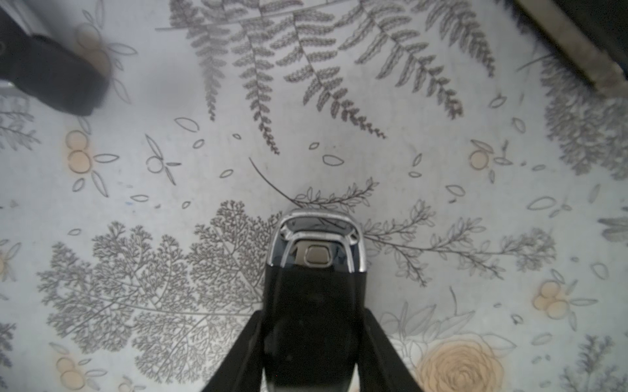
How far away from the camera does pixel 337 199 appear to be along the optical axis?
9.1 cm

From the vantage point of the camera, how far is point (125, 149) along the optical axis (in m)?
0.09

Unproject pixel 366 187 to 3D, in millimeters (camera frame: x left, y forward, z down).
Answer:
(-23, 91, -3)

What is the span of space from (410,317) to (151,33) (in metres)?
0.15

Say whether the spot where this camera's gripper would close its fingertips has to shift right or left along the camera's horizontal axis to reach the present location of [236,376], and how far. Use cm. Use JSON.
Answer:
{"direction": "left", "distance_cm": 2.1}

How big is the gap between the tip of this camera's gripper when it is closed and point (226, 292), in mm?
39

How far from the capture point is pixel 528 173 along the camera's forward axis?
8.9 centimetres

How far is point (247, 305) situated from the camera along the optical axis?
0.10 meters

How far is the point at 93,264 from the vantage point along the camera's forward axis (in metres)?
0.10

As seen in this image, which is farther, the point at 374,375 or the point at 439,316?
the point at 439,316

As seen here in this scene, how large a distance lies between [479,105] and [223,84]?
10.1cm

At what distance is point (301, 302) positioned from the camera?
0.261 feet

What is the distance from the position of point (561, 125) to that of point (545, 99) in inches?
0.47

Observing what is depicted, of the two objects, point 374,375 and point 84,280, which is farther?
point 84,280

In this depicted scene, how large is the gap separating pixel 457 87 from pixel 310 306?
96mm

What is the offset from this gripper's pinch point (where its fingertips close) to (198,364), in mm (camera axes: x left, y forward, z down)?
(52, 6, 22)

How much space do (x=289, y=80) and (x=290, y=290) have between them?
75 mm

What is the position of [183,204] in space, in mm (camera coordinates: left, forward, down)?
(53, 93, 3)

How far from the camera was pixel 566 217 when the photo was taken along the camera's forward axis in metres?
0.09

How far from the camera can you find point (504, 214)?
9.1cm

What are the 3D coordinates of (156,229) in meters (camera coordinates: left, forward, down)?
(0.066, 0.094, 0.013)

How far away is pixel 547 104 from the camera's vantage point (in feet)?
0.28

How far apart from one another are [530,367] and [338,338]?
94 mm

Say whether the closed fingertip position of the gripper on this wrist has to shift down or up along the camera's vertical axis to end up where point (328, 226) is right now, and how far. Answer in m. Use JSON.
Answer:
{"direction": "up", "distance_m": 0.040}
